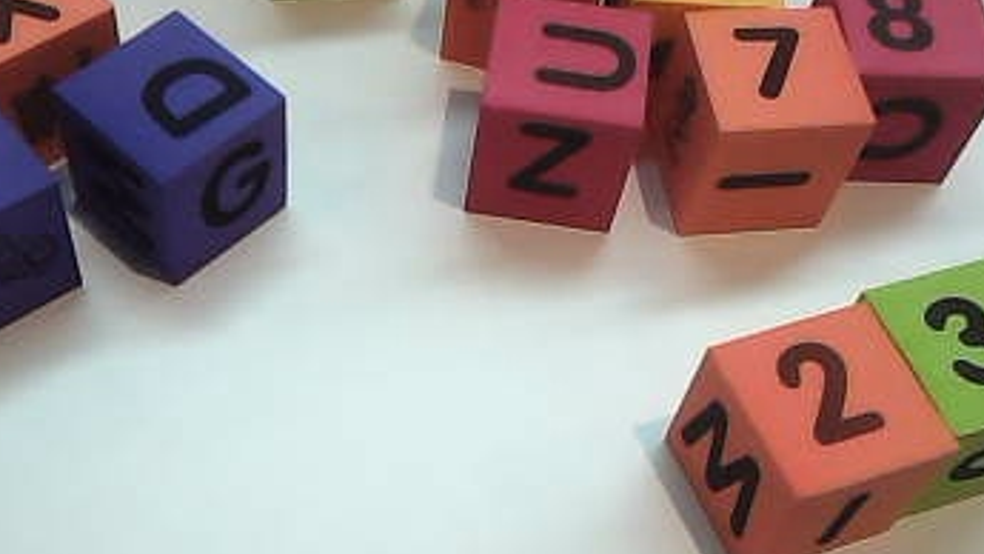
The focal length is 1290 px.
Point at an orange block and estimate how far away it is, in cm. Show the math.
Position in the image: (811, 438)
Endpoints: (698, 493), (913, 376)
Size in pixels = √((913 - 698)² + (493 - 376)²) = 245 px
True size ≈ 6.7 cm
Depth = focal length × true size / size in pixels = 1290 × 6.7 / 245 = 35.3 cm
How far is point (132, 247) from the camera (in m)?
0.420
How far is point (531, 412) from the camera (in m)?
0.399
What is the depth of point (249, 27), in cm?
47.4
